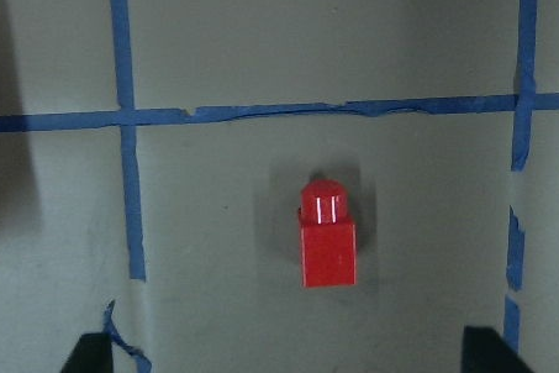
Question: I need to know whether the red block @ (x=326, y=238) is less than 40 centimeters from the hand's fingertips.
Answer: yes

